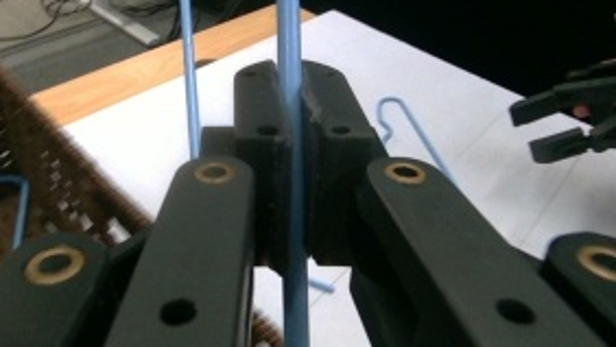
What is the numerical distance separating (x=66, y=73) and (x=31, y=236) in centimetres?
144.8

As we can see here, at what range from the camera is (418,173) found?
0.271 feet

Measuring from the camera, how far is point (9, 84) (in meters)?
0.306

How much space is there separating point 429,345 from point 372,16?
1.399 m

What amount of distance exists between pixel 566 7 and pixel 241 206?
1157 mm

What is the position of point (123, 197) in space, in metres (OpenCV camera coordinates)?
(-0.105, 0.014, 0.261)

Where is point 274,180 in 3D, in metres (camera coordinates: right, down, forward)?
(-0.007, 0.001, 0.089)

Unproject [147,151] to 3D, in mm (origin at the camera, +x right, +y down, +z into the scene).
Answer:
(-155, -21, 443)

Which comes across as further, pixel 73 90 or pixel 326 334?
pixel 73 90

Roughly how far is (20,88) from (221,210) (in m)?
0.305

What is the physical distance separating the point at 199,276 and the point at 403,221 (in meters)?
0.030

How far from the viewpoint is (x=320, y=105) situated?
9.6 cm

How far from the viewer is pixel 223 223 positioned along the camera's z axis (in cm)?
6.7

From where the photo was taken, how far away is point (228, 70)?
0.572 metres

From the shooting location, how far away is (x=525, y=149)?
0.550m

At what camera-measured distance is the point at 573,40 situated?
3.429ft

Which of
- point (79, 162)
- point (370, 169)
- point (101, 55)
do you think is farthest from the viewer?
point (101, 55)

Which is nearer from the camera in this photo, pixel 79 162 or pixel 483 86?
pixel 79 162

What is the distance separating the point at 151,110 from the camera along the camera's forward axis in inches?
19.28

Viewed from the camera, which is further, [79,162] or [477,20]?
[477,20]

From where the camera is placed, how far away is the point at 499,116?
591 millimetres

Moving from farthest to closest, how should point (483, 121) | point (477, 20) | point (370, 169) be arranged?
1. point (477, 20)
2. point (483, 121)
3. point (370, 169)

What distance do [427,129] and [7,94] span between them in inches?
16.49
